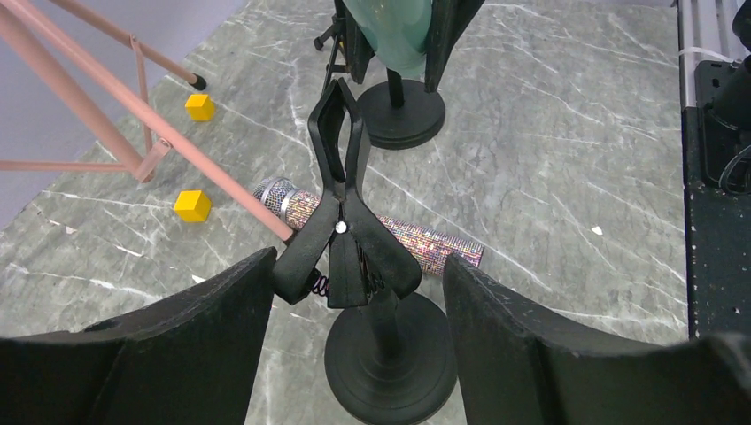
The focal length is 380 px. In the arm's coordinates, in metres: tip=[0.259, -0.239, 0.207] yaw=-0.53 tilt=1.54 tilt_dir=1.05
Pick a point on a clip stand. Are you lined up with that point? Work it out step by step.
Clip stand: pixel (341, 177)
Where the gripper would land, going straight down: (358, 259)
Offset right in the picture: about -0.001 m
Offset up in the picture: about 0.014 m
Picture right, in the arm's axes = (cos(yaw), sin(yaw)) = (cos(-0.53), sin(-0.53)) = (0.863, -0.506)
Picture up, in the arm's axes = (-sin(yaw), cos(yaw)) = (0.506, 0.863)
Move = offset right * picture right + offset up * picture up = -0.001 * (0.863, -0.506) + 0.014 * (0.506, 0.863) = (0.006, 0.013) m
Target = tip + move = (0.259, -0.239) + (0.006, 0.013) = (0.265, -0.226) m
Distance to move = sqrt(0.006^2 + 0.013^2) = 0.014 m
Lined up (within 0.02 m)? 0.014 < 0.02, so yes
